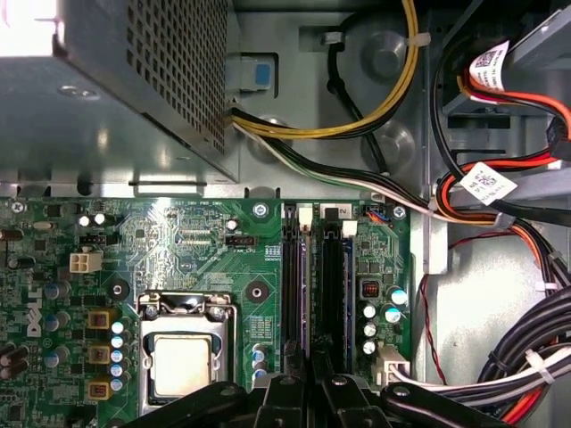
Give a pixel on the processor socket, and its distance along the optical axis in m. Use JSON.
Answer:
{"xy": [183, 361], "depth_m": 0.181}

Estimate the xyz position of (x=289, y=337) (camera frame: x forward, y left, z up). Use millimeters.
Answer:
(173, -3, -58)

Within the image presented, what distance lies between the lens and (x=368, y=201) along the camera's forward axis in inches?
7.27

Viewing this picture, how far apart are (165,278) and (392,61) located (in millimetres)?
172

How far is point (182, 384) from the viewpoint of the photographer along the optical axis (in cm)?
18.1

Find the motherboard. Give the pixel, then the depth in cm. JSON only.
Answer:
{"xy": [178, 240], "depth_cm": 18.8}

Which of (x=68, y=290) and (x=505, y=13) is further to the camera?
(x=68, y=290)

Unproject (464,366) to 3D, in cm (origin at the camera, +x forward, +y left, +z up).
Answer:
(19.6, -10.1, -8.3)

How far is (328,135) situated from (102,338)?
157 millimetres

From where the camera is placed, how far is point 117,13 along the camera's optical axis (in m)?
0.062

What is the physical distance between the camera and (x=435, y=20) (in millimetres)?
191

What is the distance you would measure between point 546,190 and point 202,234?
5.84 inches

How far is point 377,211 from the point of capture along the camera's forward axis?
0.184 meters

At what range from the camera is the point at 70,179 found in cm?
18.2

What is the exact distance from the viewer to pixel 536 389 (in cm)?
12.9

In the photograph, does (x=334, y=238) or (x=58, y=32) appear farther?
(x=334, y=238)

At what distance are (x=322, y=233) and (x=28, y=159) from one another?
0.413 ft

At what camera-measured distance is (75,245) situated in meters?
0.190

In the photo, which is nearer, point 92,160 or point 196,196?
point 92,160
